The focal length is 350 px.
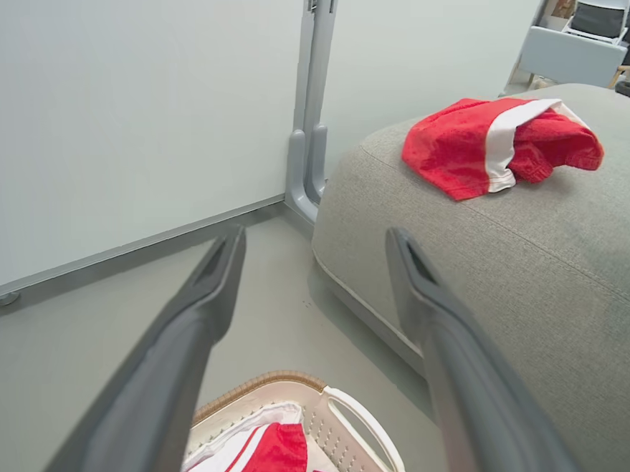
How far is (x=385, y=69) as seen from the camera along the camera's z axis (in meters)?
0.872

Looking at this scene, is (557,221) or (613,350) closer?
(613,350)

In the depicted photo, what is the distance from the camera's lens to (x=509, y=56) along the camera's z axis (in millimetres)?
1198

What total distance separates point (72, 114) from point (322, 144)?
0.521m

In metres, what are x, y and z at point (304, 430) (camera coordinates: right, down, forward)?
(-0.014, 0.255, 0.447)

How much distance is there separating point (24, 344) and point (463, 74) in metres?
1.292

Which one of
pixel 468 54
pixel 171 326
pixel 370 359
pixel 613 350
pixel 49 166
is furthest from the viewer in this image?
pixel 468 54

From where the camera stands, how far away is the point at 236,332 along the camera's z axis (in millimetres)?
628

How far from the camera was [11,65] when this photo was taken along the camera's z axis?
42.7cm

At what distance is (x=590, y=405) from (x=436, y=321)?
39.0cm

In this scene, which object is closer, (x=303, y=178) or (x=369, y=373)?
(x=369, y=373)

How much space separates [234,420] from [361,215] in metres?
0.323

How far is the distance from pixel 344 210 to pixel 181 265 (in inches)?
15.96

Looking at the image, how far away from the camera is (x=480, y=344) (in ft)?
0.245

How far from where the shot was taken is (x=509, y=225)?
15.66 inches

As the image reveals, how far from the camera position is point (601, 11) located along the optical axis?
7.017 ft

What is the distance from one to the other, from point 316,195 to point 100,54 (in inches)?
21.07

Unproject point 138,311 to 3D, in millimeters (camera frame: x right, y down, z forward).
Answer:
(-329, 142, 636)

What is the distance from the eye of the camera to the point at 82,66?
47.9cm

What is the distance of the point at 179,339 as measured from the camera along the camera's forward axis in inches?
2.93

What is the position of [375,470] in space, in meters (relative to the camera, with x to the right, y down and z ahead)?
(0.068, 0.258, 0.372)

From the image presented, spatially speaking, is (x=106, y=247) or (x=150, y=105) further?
(x=106, y=247)

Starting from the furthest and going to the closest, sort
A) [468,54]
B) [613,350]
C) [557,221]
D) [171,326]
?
[468,54] → [557,221] → [613,350] → [171,326]
